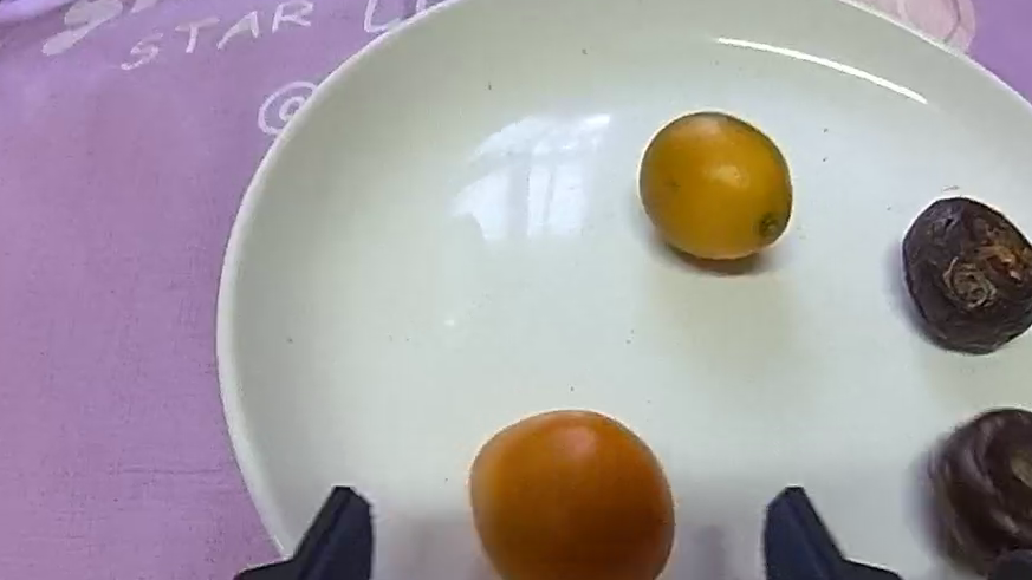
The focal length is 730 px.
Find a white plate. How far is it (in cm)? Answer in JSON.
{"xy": [442, 265], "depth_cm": 18.9}
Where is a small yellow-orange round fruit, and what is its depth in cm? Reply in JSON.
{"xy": [573, 510], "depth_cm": 11.5}
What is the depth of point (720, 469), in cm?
16.1
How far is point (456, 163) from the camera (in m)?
0.206
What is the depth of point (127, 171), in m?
0.216
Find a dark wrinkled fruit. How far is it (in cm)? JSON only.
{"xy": [974, 275], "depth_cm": 16.5}
